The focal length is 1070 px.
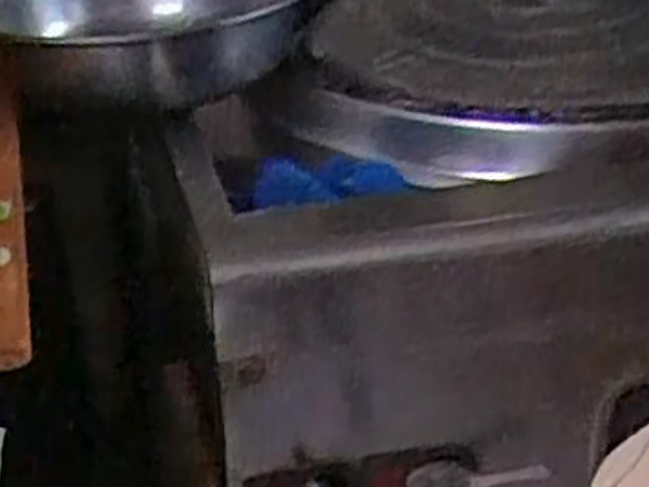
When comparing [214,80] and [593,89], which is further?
[593,89]

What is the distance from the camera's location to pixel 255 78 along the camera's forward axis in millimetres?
1054

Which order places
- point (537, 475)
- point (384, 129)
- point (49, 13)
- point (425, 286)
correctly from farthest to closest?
1. point (49, 13)
2. point (384, 129)
3. point (537, 475)
4. point (425, 286)

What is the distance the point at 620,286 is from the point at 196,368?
13.62 inches

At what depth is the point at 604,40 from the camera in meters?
1.234

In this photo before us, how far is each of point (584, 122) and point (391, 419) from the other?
1.099 ft

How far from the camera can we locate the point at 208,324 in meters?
0.775

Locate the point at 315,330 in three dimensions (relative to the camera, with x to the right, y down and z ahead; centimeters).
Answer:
(-0.7, 6.6, 81.3)

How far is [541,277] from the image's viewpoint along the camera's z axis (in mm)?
853

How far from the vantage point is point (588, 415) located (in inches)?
36.45

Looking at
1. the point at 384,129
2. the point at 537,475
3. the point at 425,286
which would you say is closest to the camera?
the point at 425,286

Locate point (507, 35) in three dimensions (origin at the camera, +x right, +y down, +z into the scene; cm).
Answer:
(19.4, -22.2, 116.3)

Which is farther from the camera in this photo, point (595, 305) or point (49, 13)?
point (49, 13)

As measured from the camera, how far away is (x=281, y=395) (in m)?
0.838

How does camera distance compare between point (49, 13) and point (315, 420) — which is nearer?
point (315, 420)

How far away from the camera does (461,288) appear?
836 mm

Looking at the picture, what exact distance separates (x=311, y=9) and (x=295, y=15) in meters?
0.082

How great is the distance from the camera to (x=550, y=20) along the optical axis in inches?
47.58

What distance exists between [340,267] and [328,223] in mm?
53

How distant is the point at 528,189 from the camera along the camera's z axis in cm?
90.3

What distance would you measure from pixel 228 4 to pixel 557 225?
0.661 metres

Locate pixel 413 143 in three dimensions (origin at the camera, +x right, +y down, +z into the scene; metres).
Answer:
(0.083, -0.094, 1.024)

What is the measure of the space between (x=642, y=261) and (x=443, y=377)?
0.593 feet
